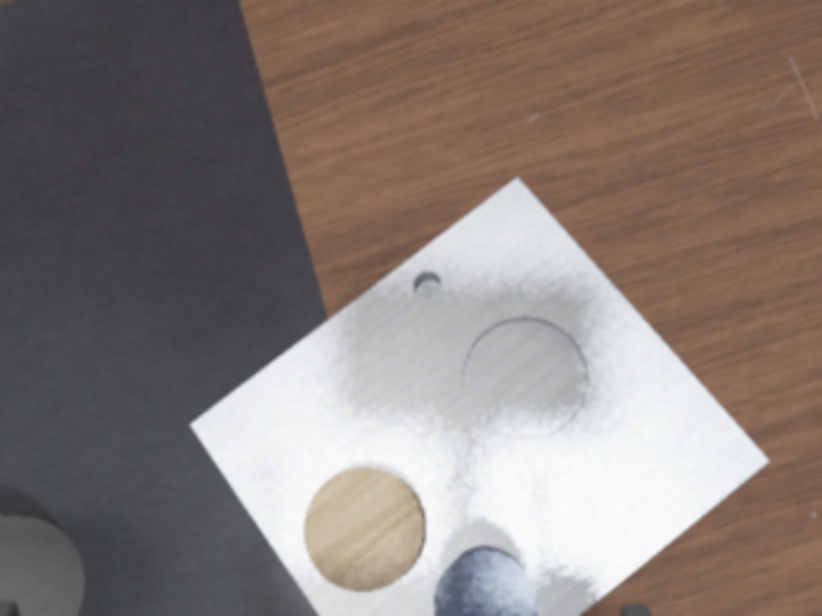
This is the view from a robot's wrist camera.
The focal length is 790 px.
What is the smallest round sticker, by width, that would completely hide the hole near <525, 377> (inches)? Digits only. 1.5
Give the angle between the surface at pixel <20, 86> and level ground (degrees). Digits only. 0
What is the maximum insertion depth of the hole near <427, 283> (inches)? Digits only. 0.4
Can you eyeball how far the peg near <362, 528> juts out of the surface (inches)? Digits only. 0.7
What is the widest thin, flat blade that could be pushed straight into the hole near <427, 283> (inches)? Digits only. 0.4
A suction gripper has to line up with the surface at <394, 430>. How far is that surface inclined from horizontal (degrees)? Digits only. 0
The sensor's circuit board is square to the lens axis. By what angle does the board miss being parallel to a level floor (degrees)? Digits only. 16
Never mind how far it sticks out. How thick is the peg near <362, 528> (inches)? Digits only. 1.3
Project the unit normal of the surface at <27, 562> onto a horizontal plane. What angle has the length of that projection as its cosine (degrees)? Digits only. 1
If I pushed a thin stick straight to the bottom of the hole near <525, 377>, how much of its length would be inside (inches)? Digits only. 0.2
